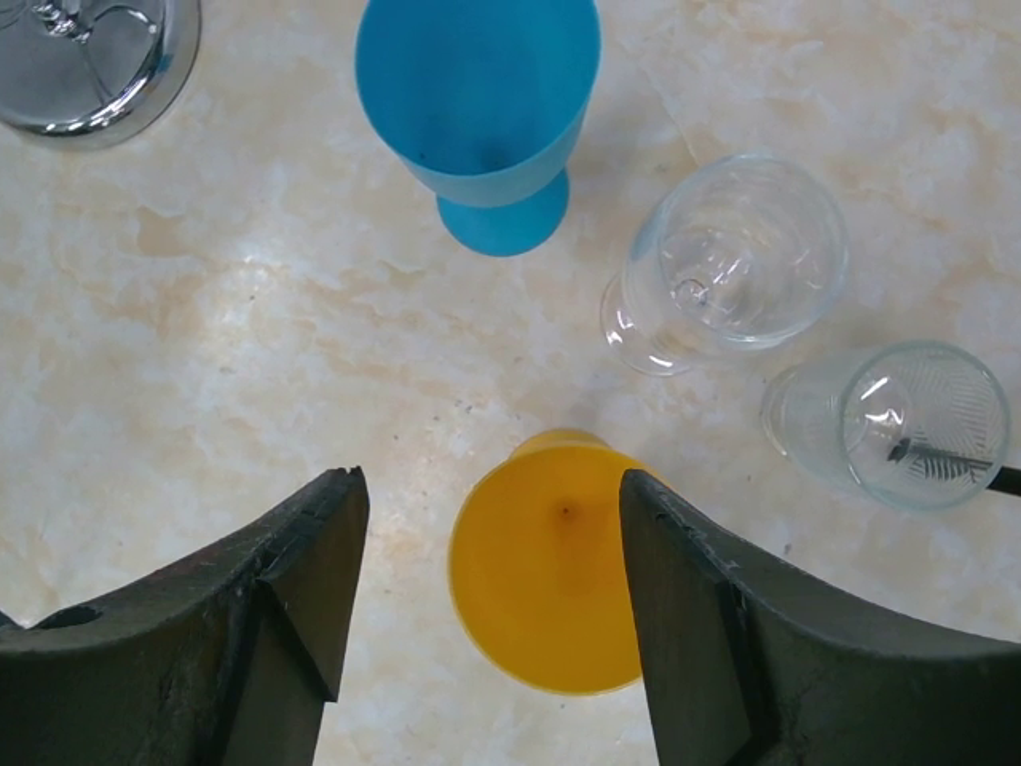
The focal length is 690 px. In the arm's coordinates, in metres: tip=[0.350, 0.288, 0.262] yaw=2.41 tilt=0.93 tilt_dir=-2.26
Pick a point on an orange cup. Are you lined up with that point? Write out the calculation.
Orange cup: pixel (535, 554)
Where the gripper would land if lowered straight down: (503, 465)
Gap right in the image ≈ 0.010 m
Gap up in the image ≈ -0.030 m
Image right, in the arm's axes = (cos(yaw), sin(yaw)) = (cos(2.41), sin(2.41)) = (-0.744, 0.668)
Image up, in the arm's axes = (-sin(yaw), cos(yaw)) = (-0.668, -0.744)
Move = gap right * image right + gap up * image up = 0.010 * (-0.744, 0.668) + (-0.030) * (-0.668, -0.744) = (0.013, 0.029) m
Goal = tip + move = (0.350, 0.288) + (0.013, 0.029) = (0.363, 0.317) m
Length of the move = sqrt(0.013^2 + 0.029^2) = 0.032 m
Lined up (within 0.02 m)? 0.032 >= 0.02, so no
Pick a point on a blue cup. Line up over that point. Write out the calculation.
Blue cup: pixel (473, 67)
Where the gripper would land if lowered straight down: (503, 465)
Gap right in the image ≈ -0.015 m
Gap up in the image ≈ 0.156 m
Image right, in the arm's axes = (cos(yaw), sin(yaw)) = (cos(2.41), sin(2.41)) = (-0.744, 0.668)
Image up, in the arm's axes = (-sin(yaw), cos(yaw)) = (-0.668, -0.744)
Move = gap right * image right + gap up * image up = -0.015 * (-0.744, 0.668) + 0.156 * (-0.668, -0.744) = (-0.093, -0.126) m
Goal = tip + move = (0.350, 0.288) + (-0.093, -0.126) = (0.257, 0.162) m
Length of the move = sqrt((-0.093)^2 + (-0.126)^2) = 0.157 m
Lined up already (within 0.02 m)? 0.157 >= 0.02, so no
